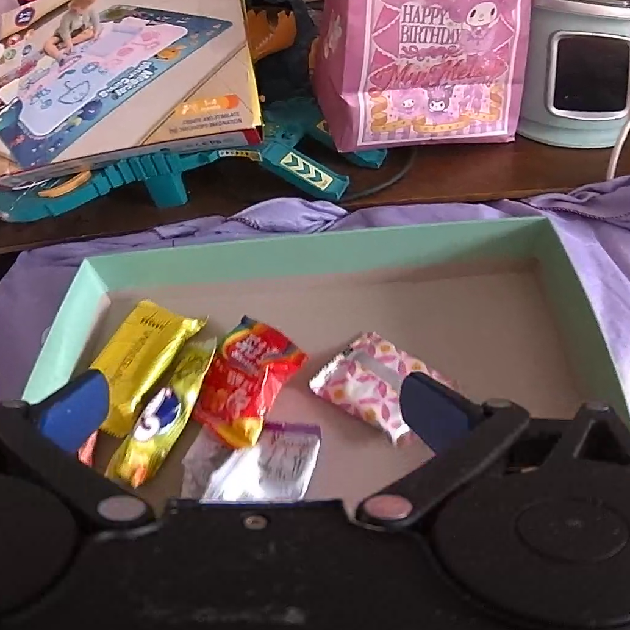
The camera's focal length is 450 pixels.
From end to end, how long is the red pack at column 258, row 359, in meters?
0.081 m

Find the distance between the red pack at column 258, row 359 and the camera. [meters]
0.293 m

